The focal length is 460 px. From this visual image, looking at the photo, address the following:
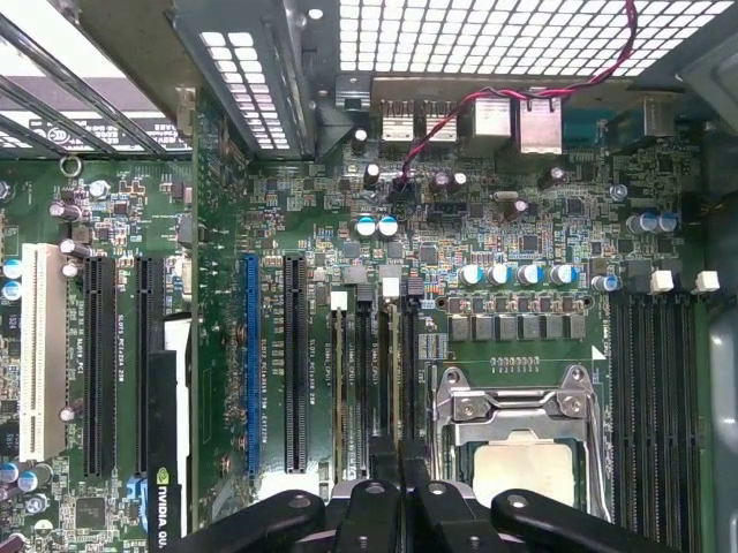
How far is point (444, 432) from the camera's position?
0.643 ft

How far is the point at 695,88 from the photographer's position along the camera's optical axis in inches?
6.34

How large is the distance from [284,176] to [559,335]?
0.137m

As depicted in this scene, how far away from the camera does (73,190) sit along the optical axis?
0.637ft

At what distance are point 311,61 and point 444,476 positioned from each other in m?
0.171

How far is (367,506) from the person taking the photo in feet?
0.351

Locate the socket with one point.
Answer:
(519, 462)

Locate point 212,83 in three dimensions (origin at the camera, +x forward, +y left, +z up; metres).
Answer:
(0.126, 0.043, 0.056)

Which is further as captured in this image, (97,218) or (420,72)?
(97,218)

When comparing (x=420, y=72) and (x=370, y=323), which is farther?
(x=370, y=323)

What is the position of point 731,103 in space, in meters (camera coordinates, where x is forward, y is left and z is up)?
(0.153, -0.124, 0.061)

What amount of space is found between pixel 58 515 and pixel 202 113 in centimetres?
17.7

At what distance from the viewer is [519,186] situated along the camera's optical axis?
8.04 inches

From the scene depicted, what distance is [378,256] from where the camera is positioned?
7.83 inches

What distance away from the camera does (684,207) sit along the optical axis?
0.208m

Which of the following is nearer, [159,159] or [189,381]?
[189,381]

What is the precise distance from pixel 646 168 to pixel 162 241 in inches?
8.65

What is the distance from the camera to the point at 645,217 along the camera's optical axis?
198mm
